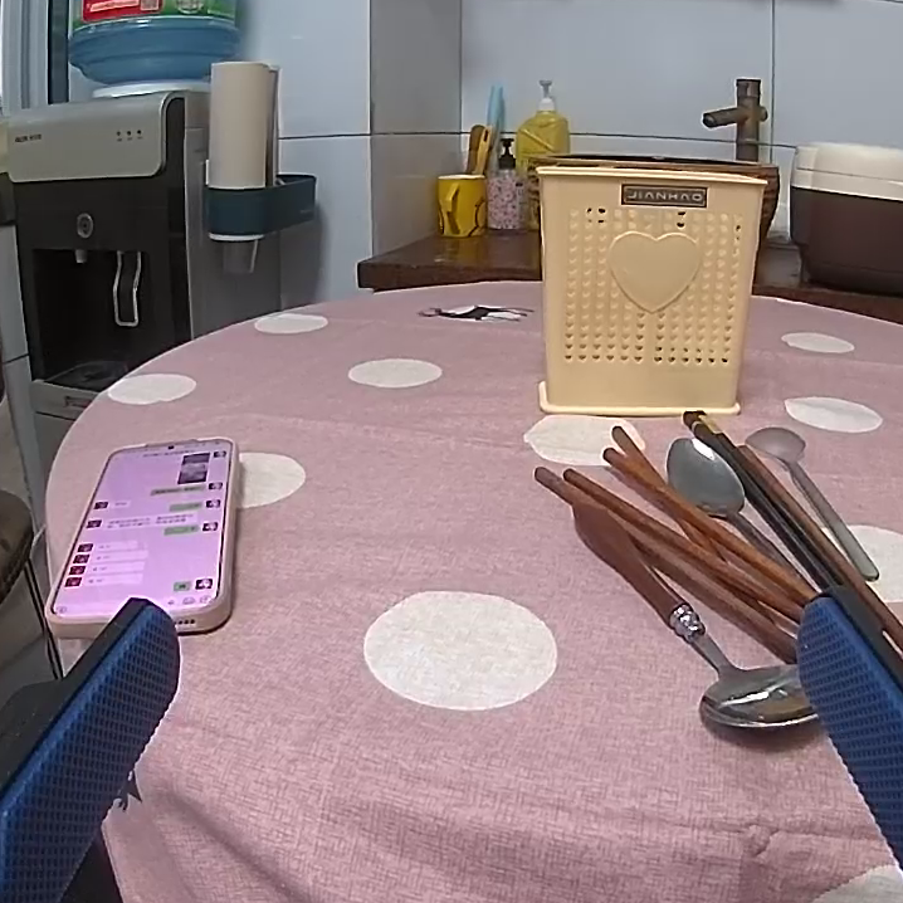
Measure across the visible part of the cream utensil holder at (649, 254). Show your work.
Real span: about 13.2 cm
Edge pixels: (543, 289), (751, 289)
Apparent span = 751 - 543 = 208 px
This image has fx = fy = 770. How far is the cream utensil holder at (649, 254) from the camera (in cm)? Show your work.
Distance = focal length * real span / apparent span = 770 * 13.2 / 208 = 48.9 cm
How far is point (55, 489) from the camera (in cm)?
37.6
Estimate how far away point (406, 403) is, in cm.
51.9
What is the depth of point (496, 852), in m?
0.184
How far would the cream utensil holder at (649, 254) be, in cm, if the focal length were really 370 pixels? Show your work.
Distance = focal length * real span / apparent span = 370 * 13.2 / 208 = 23.5 cm
